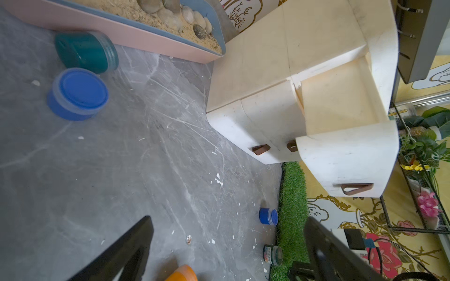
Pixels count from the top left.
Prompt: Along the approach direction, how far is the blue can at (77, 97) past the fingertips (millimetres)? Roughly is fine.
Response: 60 mm.

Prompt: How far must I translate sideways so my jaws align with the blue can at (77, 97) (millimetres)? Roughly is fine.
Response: 116 mm left.

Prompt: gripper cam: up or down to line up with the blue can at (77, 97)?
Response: Up.

